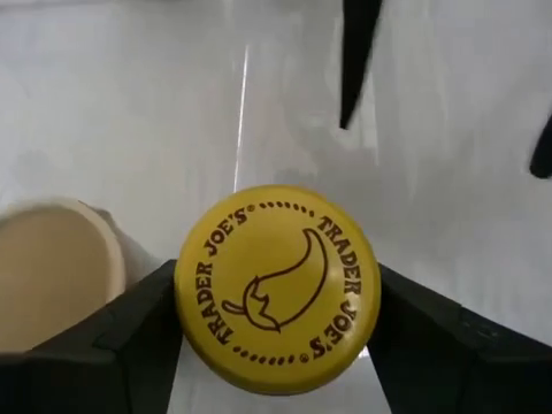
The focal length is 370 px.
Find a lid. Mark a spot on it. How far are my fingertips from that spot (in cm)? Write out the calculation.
Where the fingertips would meet: pixel (272, 275), depth ≈ 11.0 cm
Lid: pixel (278, 276), depth ≈ 8.2 cm
Forward = object depth − fingertip depth = 8.2 − 11.0 = -2.8 cm
Right of the fingertips ≈ -0.1 cm
Down from the fingertips ≈ -0.5 cm
Distance = √(forward² + right² + down²) = √((-2.8)² + (-0.1)² + (-0.5)²) = 2.8 cm
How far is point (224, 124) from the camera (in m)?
0.250
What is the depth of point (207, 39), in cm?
27.9
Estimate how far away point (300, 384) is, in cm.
7.5
